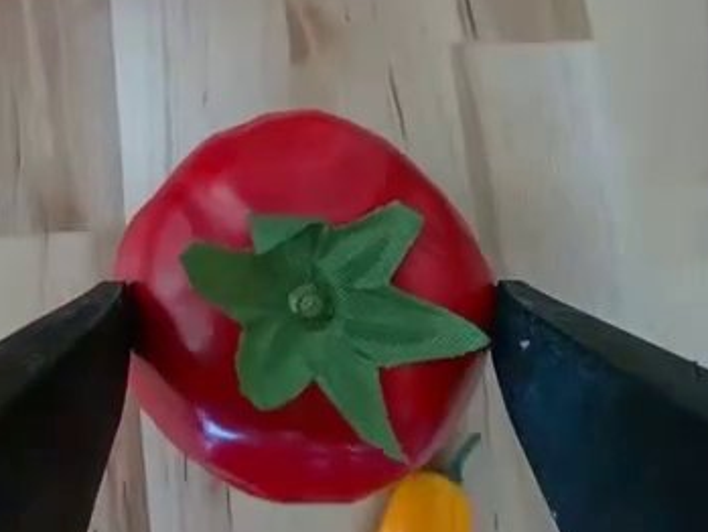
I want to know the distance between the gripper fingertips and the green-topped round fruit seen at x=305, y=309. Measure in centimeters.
Around 1.6 cm to the green-topped round fruit seen at x=305, y=309.
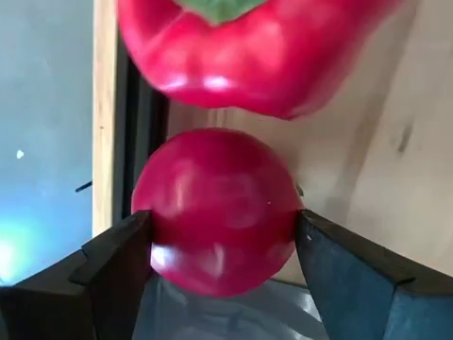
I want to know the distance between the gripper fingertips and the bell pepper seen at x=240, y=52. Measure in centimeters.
Around 6.3 cm to the bell pepper seen at x=240, y=52.
